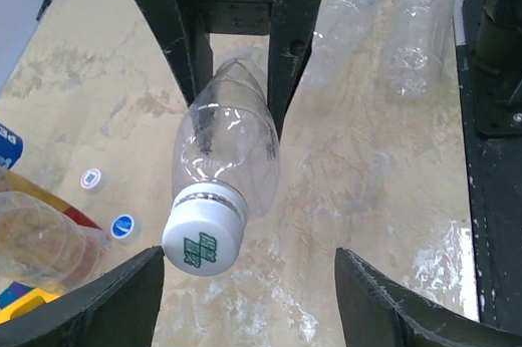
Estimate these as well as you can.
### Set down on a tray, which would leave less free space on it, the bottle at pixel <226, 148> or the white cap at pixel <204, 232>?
the bottle

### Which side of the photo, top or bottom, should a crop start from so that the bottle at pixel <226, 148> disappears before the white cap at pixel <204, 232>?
top

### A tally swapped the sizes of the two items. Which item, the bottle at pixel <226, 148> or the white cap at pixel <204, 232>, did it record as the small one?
the bottle

